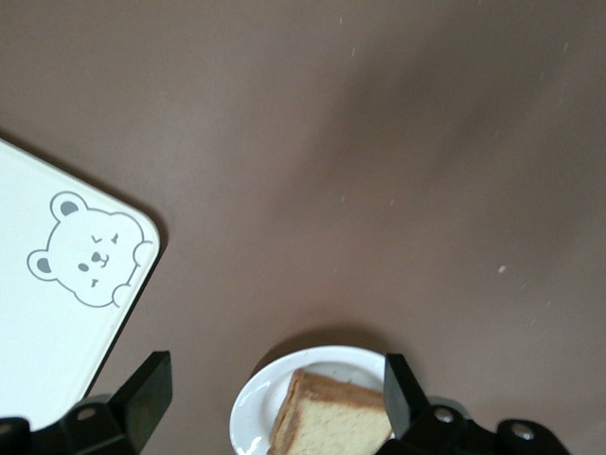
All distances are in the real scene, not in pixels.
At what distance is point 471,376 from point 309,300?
0.228 meters

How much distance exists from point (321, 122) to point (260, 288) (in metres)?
0.182

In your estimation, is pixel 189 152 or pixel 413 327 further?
pixel 413 327

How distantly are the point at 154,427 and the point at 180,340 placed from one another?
0.959 feet

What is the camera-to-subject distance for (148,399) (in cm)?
12.7

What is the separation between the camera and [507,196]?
371 mm

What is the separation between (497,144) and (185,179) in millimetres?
304

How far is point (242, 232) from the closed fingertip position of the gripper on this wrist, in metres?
0.222

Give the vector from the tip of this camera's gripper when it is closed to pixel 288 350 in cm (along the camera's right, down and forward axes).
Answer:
(-0.9, 7.9, 25.7)

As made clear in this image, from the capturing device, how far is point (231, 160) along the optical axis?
0.348 meters

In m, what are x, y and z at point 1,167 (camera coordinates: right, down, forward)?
(-0.279, -0.057, 0.333)

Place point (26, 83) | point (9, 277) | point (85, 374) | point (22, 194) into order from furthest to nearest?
1. point (85, 374)
2. point (9, 277)
3. point (22, 194)
4. point (26, 83)

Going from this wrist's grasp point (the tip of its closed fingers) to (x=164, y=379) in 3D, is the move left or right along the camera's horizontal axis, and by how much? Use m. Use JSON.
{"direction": "left", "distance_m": 0.045}

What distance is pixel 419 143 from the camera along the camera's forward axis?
351mm

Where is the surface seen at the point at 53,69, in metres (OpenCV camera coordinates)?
(-0.219, -0.139, 0.316)

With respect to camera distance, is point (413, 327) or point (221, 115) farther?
point (413, 327)

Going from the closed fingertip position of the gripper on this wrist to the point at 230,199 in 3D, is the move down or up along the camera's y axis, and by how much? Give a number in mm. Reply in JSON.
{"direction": "up", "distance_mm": 89}

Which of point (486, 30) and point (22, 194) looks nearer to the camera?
point (486, 30)

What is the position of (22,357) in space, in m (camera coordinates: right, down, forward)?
(-0.312, 0.142, 0.400)

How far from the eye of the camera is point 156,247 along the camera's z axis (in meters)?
0.364

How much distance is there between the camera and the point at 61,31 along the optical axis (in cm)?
30.7

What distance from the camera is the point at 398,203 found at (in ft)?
1.210

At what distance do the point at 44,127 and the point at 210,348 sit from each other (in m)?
0.275

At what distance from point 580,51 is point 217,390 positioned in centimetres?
51.0

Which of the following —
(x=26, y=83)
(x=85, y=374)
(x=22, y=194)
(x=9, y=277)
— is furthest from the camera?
(x=85, y=374)

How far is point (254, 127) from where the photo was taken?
33.9 cm

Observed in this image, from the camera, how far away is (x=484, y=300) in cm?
41.0
